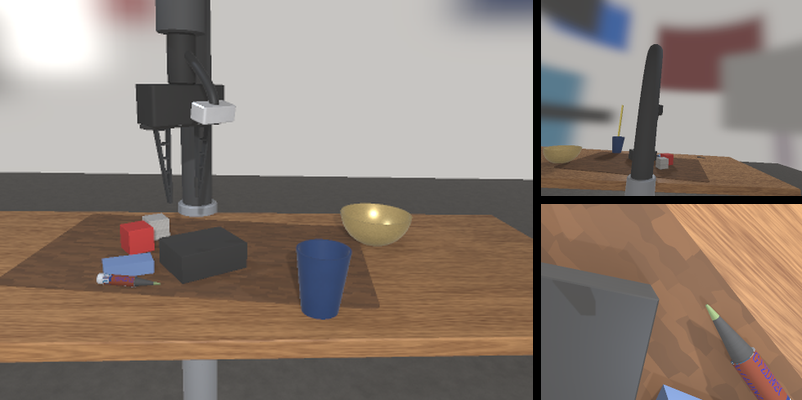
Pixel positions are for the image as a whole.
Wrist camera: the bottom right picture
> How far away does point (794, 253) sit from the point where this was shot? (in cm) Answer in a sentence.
The z-distance from the camera to point (794, 253) is 26.9cm.
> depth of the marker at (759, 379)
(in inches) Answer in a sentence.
From where the picture was taken, the marker at (759, 379) is about 10.3in away.
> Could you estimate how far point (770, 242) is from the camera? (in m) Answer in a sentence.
From where the picture was taken, point (770, 242) is about 0.265m away.
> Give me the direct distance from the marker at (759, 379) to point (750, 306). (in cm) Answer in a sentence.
The distance of the marker at (759, 379) from point (750, 306) is about 4.4cm.
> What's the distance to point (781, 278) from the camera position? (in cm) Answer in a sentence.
Point (781, 278) has a depth from the camera of 27.1cm.
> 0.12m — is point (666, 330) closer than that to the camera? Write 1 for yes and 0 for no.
0
